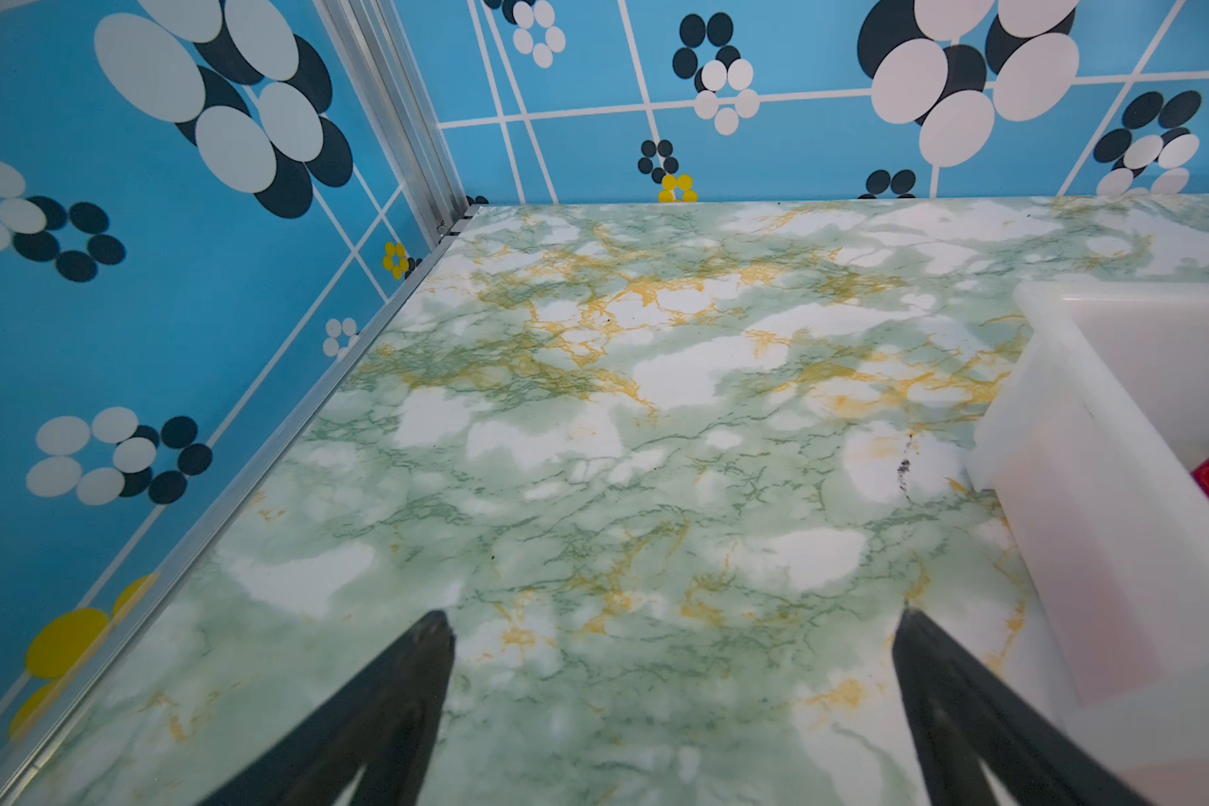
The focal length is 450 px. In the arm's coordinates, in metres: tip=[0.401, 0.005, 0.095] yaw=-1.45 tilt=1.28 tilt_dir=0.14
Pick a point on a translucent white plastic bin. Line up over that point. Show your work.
Translucent white plastic bin: pixel (1149, 373)
Spot straight below the gripper: (683, 731)
Gap right in the picture: about 0.192 m
Gap up in the picture: about 0.095 m
Picture right, in the arm's axes = (cos(yaw), sin(yaw)) = (cos(-1.45), sin(-1.45)) = (0.121, -0.993)
Picture up, in the arm's axes = (-sin(yaw), cos(yaw)) = (0.993, 0.121)
Move = gap right * picture right + gap up * picture up = 0.192 * (0.121, -0.993) + 0.095 * (0.993, 0.121) = (0.118, -0.179) m
New position = tip + move = (0.401, 0.005) + (0.118, -0.179) = (0.519, -0.174) m
Length of the move = sqrt(0.118^2 + (-0.179)^2) = 0.214 m
Lined up to begin with (within 0.02 m)? 0.214 >= 0.02, so no
